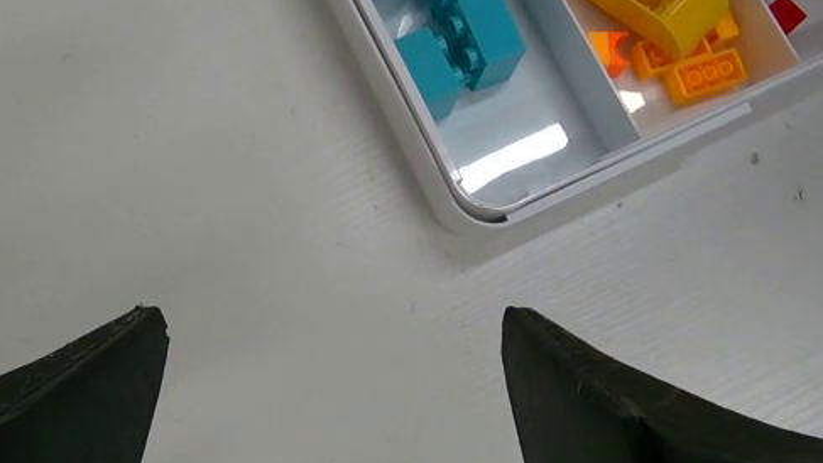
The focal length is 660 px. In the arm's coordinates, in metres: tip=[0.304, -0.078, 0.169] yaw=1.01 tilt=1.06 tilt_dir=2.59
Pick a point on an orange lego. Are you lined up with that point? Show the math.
Orange lego: at (693, 80)
Spot straight below the gripper: (347, 343)
Offset right in the image ≈ 0.160 m
Offset up in the image ≈ 0.118 m
Image right, in the arm's axes = (cos(yaw), sin(yaw)) = (cos(1.01), sin(1.01)) = (0.532, 0.847)
Image up, in the arm's axes = (-sin(yaw), cos(yaw)) = (-0.847, 0.532)
Move = offset right * image right + offset up * image up = 0.160 * (0.532, 0.847) + 0.118 * (-0.847, 0.532) = (-0.015, 0.198) m
Goal = tip + move = (0.304, -0.078) + (-0.015, 0.198) = (0.289, 0.120) m
Distance to move = sqrt((-0.015)^2 + 0.198^2) = 0.199 m
Lined up (within 0.02 m)? 0.199 >= 0.02, so no
